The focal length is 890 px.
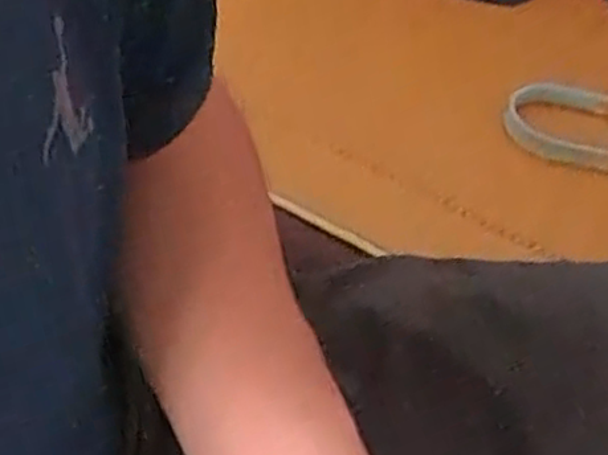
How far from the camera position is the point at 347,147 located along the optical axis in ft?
3.49

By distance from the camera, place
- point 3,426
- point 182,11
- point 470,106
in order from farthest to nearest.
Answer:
1. point 470,106
2. point 182,11
3. point 3,426

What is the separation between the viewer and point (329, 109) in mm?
1073

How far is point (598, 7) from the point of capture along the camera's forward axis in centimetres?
95.6

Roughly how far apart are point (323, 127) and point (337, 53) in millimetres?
85

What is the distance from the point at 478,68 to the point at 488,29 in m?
0.04

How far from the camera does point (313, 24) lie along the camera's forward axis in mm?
1062

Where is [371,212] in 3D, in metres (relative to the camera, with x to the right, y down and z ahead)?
(0.078, -0.016, 1.067)

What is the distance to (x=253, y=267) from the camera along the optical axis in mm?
375

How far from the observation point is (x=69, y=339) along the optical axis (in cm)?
35.8

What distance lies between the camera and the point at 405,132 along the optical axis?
1.04 m

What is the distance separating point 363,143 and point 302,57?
0.406 ft

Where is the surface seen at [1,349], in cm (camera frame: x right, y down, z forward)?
(-12.1, 4.9, 34.2)

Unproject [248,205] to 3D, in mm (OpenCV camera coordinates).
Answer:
(-25, -9, 398)

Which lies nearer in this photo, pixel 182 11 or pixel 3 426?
pixel 3 426

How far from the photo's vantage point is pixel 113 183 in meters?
0.37

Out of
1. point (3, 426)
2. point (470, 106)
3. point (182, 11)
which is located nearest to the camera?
point (3, 426)

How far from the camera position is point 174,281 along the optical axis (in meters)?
0.36

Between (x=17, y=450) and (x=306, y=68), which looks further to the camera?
(x=306, y=68)

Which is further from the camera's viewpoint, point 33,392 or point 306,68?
point 306,68

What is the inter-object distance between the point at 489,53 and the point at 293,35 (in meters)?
0.23

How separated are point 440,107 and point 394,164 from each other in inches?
3.20

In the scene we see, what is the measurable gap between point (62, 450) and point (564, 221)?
4.450 ft
